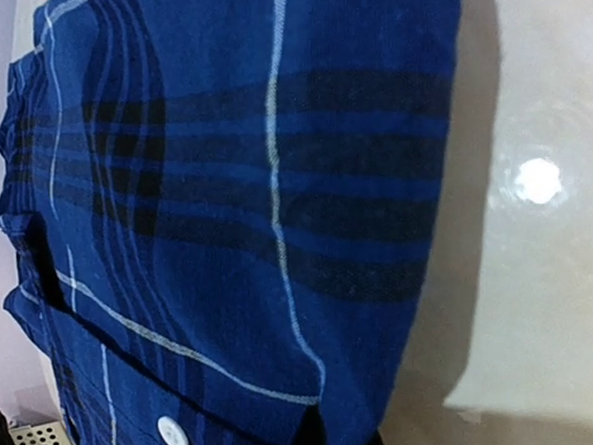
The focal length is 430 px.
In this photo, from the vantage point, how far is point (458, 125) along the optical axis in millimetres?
71

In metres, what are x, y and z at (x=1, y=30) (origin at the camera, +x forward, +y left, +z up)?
(0.438, 0.394, 0.242)

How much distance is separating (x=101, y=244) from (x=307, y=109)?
0.290ft

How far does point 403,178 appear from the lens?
6.6cm

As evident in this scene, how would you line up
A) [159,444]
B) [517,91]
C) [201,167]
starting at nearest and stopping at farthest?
[517,91] < [201,167] < [159,444]

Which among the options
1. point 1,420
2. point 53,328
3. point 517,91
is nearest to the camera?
point 517,91

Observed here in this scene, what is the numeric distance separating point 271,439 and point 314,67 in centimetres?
8.0

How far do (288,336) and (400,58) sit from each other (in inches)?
2.18

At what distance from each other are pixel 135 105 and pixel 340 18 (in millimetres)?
67

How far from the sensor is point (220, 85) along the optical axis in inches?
3.42

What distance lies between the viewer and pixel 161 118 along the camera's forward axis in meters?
0.10

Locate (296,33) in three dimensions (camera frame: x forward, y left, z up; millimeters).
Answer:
(70, 0, 33)

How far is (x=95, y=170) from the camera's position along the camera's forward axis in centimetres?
12.5

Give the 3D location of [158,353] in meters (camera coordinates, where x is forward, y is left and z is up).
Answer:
(0.117, 0.040, -0.038)

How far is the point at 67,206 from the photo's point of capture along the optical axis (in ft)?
0.48

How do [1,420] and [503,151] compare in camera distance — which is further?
[1,420]

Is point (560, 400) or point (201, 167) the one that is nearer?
point (560, 400)

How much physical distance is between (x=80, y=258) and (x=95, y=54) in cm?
7.1

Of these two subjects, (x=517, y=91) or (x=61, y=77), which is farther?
(x=61, y=77)

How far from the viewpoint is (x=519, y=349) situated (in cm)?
6.8

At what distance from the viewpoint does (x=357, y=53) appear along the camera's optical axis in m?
0.06

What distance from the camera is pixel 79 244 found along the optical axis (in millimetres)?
142

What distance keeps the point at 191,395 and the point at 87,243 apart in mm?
63
